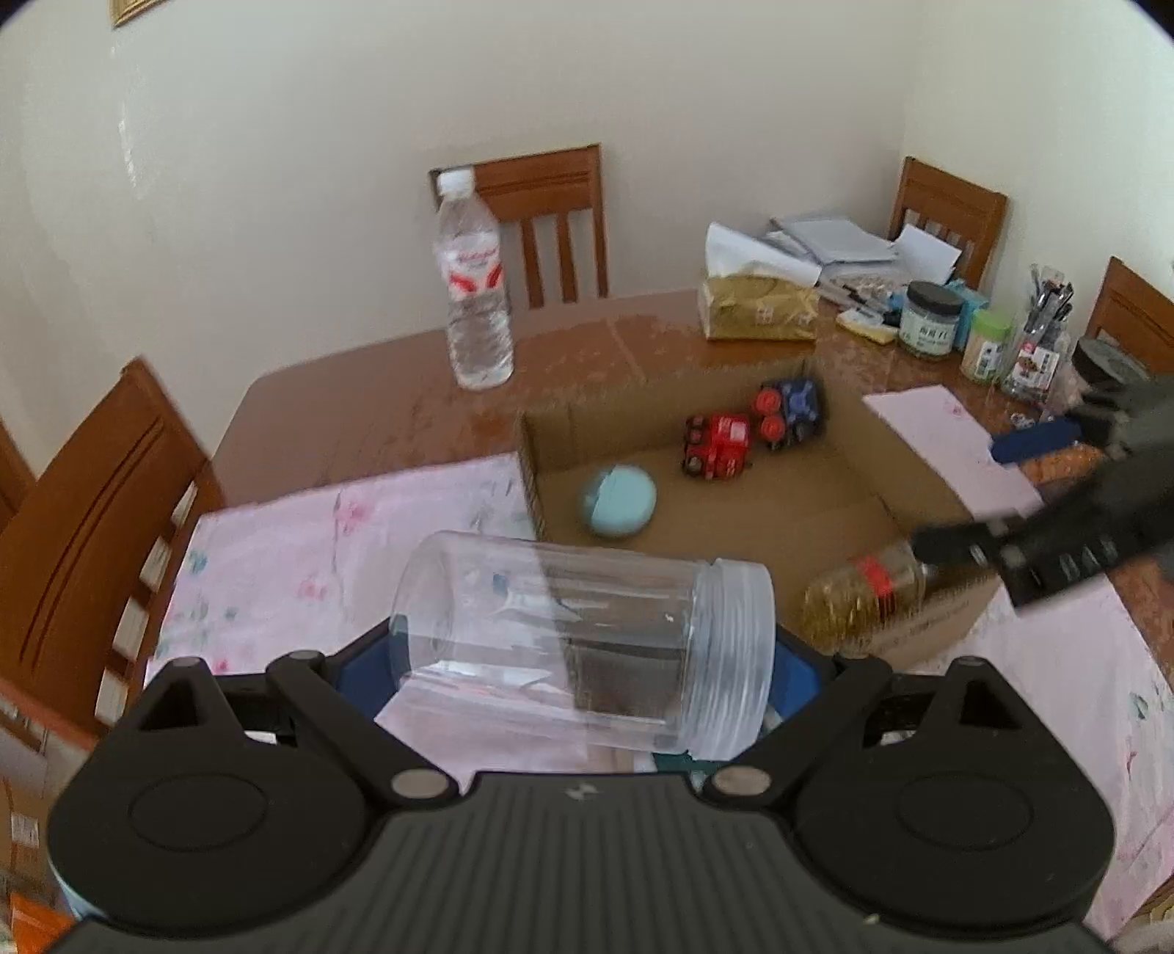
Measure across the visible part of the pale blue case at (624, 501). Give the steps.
Physical size ≈ 5.1 cm
Opposite edges: (581, 501), (656, 501)
Size in the image = 656 - 581 = 75 px
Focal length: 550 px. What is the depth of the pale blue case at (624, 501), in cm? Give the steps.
Distance from the camera = focal length × physical size / size in the image = 550 × 5.1 / 75 = 37.4 cm
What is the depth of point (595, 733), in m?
0.111
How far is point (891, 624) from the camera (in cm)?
22.1
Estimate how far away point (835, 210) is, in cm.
129.9
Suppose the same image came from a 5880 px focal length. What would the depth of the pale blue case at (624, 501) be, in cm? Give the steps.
Distance from the camera = focal length × physical size / size in the image = 5880 × 5.1 / 75 = 399.8 cm
